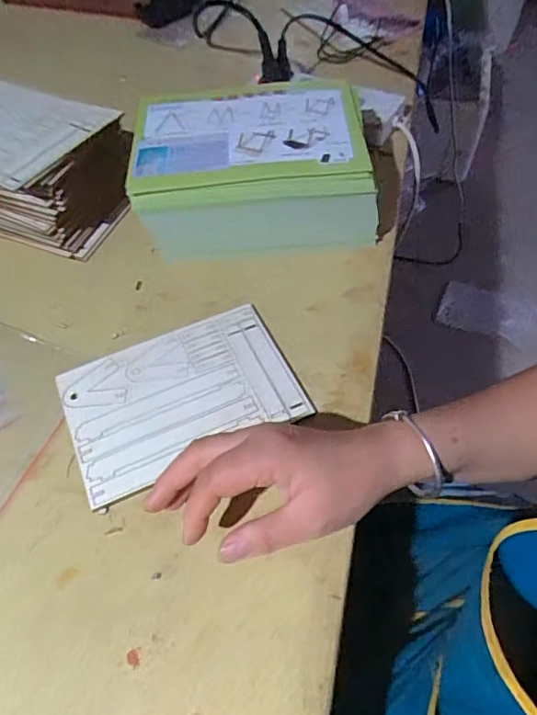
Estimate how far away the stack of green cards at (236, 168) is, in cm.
52.4
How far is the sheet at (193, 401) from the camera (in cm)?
43.6
